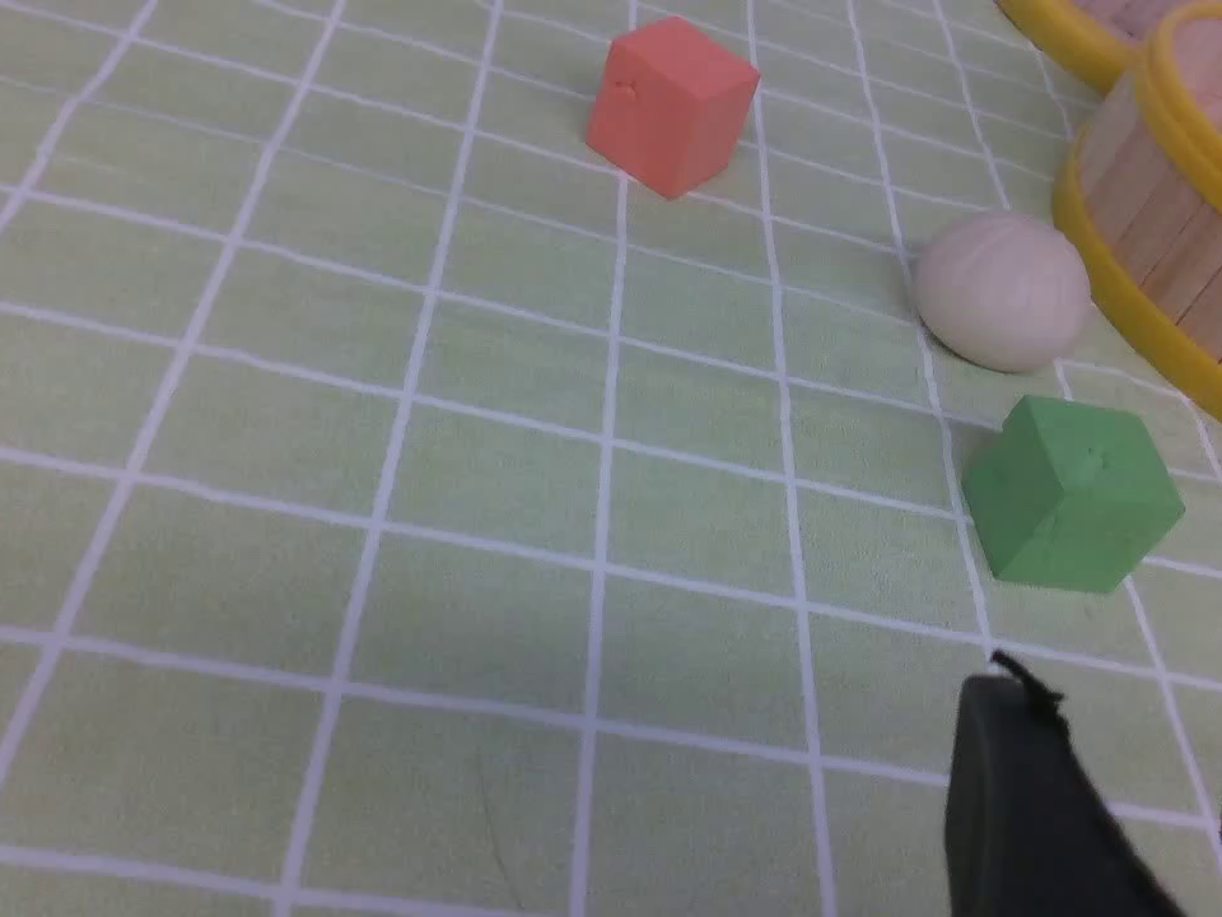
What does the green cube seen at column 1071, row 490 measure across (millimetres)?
57 millimetres
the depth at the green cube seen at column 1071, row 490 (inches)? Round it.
11 inches
